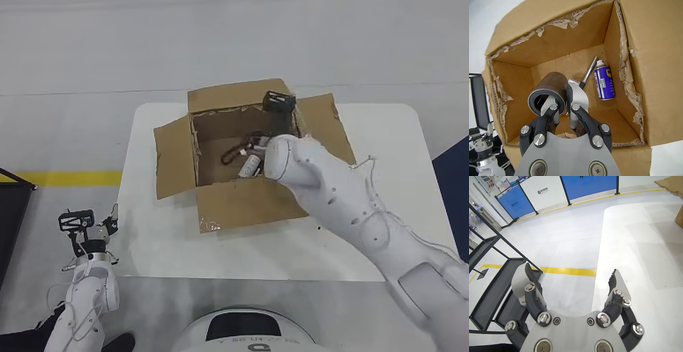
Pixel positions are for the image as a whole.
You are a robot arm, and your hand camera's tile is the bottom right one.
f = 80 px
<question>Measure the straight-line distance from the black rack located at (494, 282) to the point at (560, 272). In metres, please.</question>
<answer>0.770 metres</answer>
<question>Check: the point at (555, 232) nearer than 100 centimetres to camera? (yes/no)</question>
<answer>no</answer>
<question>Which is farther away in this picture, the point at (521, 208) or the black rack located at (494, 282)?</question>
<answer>the point at (521, 208)</answer>
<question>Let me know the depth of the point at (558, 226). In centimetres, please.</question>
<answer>188.0 centimetres</answer>
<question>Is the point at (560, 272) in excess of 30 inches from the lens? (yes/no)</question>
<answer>yes</answer>
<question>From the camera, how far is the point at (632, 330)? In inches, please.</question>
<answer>2.4 inches</answer>
